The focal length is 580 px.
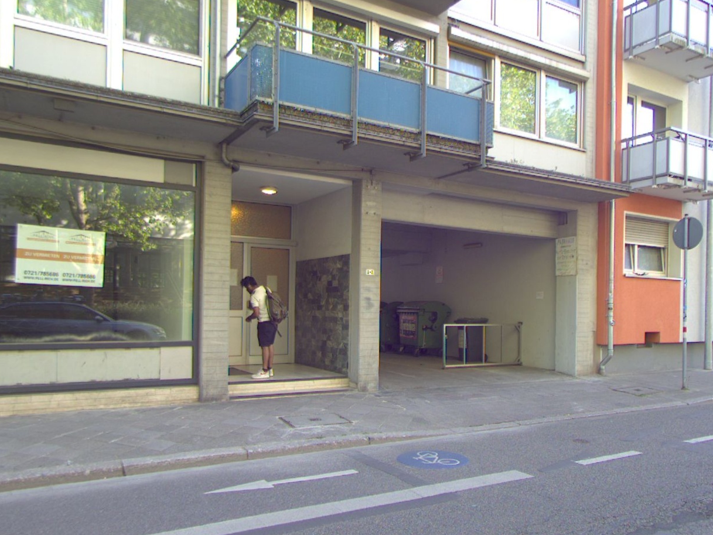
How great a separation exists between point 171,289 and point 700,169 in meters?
10.9

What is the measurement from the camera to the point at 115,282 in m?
15.5

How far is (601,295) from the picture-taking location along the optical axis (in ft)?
40.2

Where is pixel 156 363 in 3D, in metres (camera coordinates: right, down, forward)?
(-2.76, 1.27, 7.91)

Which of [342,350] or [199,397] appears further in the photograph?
[342,350]

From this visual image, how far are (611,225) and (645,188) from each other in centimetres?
129

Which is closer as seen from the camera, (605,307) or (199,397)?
(199,397)

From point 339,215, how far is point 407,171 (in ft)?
4.54

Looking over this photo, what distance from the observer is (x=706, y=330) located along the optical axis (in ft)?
46.8

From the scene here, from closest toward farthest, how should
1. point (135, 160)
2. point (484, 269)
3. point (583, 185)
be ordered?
point (135, 160), point (583, 185), point (484, 269)

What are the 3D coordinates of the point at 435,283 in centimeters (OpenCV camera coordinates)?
(222, 45, 1634)

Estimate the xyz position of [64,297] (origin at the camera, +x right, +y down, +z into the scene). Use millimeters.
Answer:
(-10018, 1019, 19802)

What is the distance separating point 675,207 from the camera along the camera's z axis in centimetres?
1370

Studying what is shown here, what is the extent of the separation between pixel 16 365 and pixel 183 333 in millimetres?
2260

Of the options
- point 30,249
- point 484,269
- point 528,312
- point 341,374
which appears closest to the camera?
point 30,249

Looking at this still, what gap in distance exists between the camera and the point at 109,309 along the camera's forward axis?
16.6 m

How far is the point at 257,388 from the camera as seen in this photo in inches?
346

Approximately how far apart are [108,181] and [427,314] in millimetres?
9322

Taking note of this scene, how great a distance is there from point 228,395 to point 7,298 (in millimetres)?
14392

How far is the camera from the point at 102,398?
7.51 metres

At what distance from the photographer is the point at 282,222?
38.5 feet

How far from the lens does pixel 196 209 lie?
8.20 metres

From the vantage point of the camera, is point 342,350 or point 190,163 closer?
point 190,163
